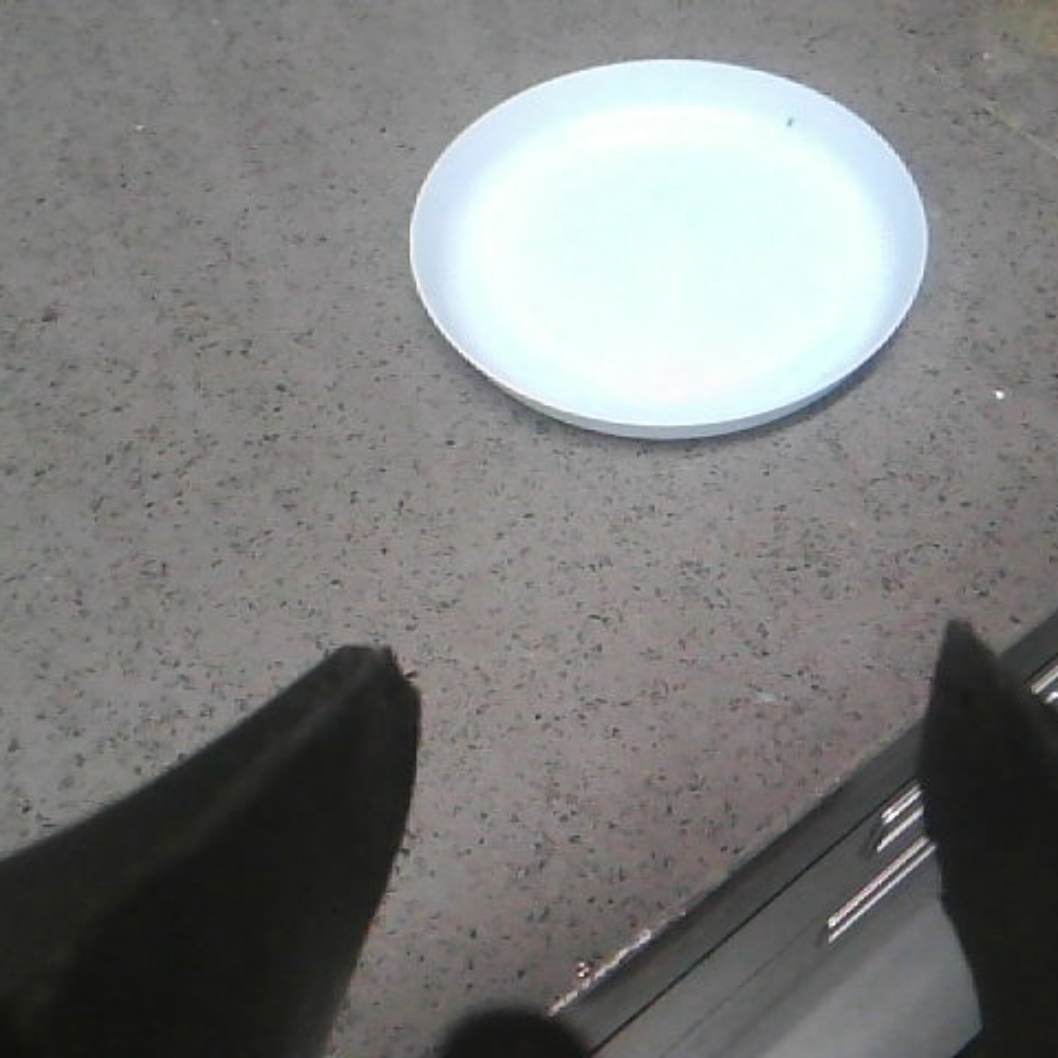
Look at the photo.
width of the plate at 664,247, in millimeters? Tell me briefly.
From the image, the width of the plate at 664,247 is estimated at 181 mm.
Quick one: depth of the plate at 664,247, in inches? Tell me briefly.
The depth of the plate at 664,247 is 15.8 in.
